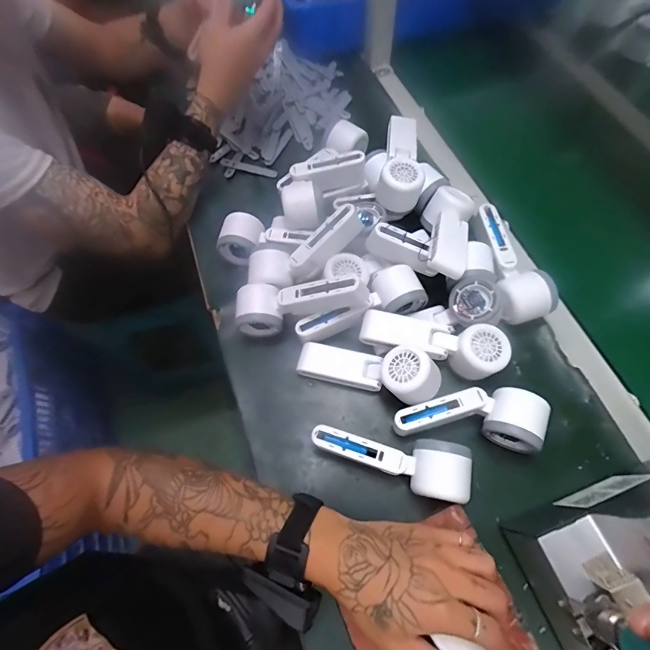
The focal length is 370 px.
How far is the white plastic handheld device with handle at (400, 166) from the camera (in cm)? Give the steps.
Edge pixels: (414, 119), (393, 214)
Physical size ≈ 13.6 cm
Size in pixels = √((414 - 393)² + (214 - 119)²) = 97 px
Distance = focal length · physical size / size in pixels = 370 · 13.6 / 97 = 51.9 cm
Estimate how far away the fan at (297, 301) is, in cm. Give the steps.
Edge pixels: (235, 312), (370, 301)
Physical size ≈ 16.4 cm
Size in pixels = √((370 - 235)² + (312 - 301)²) = 135 px
Distance = focal length · physical size / size in pixels = 370 · 16.4 / 135 = 44.9 cm
